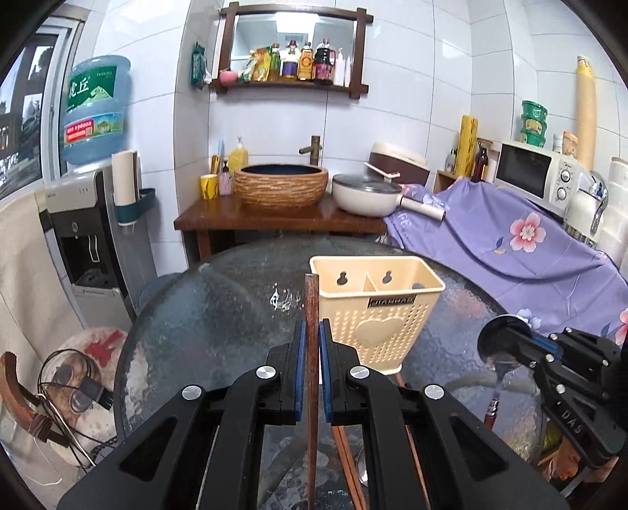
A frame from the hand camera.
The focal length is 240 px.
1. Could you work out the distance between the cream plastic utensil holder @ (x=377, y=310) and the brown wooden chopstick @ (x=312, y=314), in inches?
It's about 5.3 in.
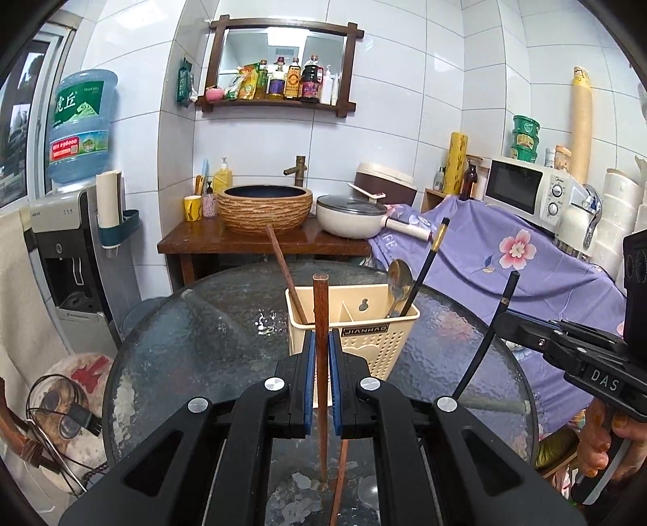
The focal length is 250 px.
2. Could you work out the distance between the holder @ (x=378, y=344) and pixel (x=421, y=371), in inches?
It's about 7.1 in.
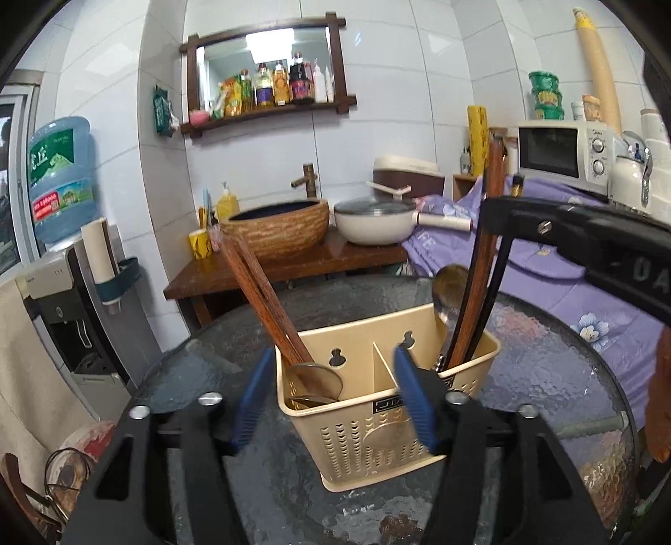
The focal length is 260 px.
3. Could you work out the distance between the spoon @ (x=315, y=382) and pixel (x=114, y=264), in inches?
It's about 27.6 in.
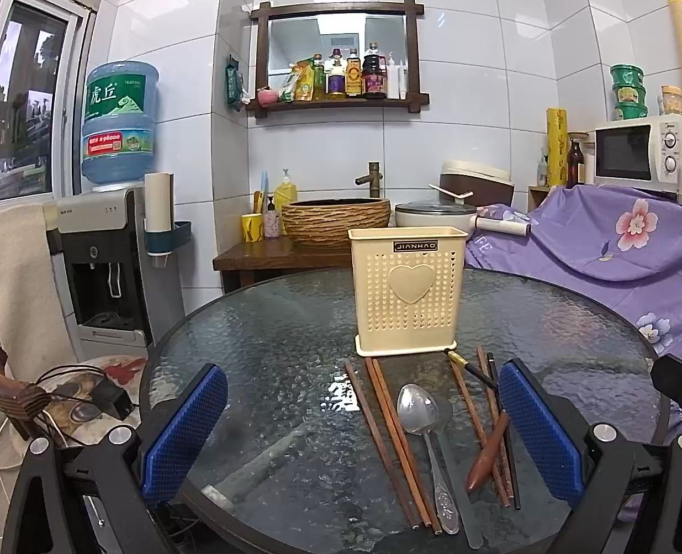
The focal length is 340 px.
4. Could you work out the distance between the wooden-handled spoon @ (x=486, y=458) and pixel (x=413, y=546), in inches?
It's about 3.7 in.
